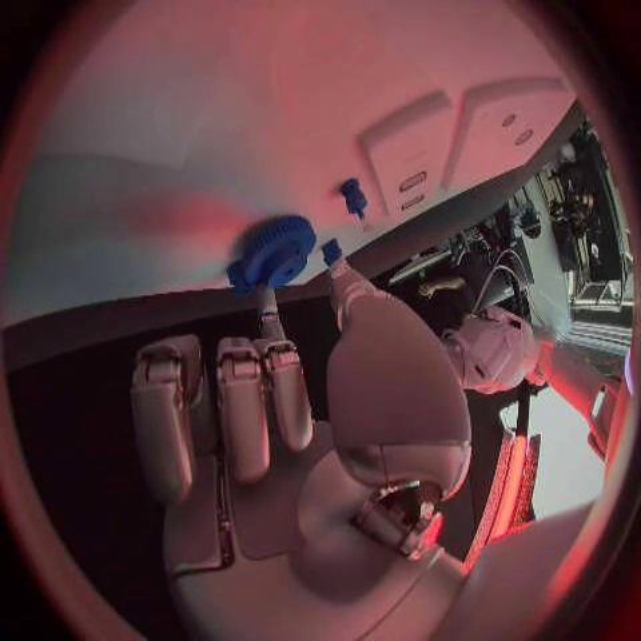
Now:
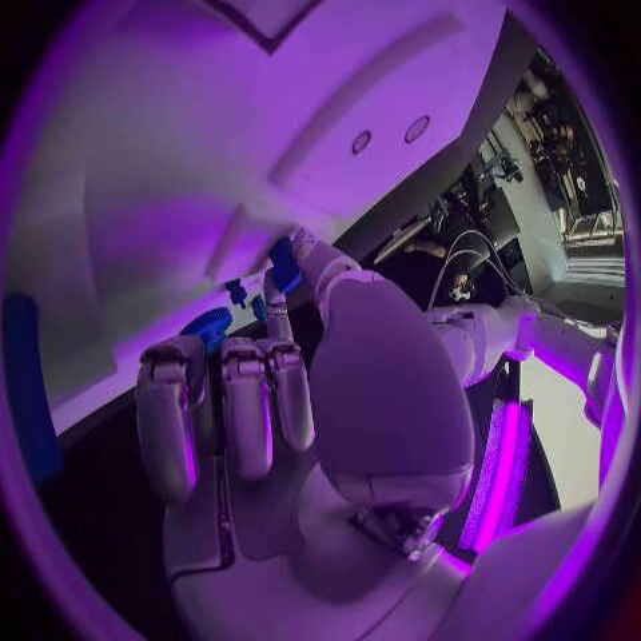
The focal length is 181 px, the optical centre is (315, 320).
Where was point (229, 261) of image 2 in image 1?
[398, 138]
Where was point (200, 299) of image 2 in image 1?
[318, 180]
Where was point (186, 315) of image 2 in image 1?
[287, 193]
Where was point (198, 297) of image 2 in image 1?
[321, 171]
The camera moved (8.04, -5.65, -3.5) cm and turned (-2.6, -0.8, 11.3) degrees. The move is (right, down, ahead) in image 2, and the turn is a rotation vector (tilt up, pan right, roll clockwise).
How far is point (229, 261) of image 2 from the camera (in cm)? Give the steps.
Same point in image 1: (398, 138)
Lens distortion: too large to triangulate
Depth ≈ 10.0 cm
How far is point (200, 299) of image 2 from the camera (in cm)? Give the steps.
Same point in image 1: (318, 180)
Lens distortion: too large to triangulate
Depth ≈ 12.7 cm
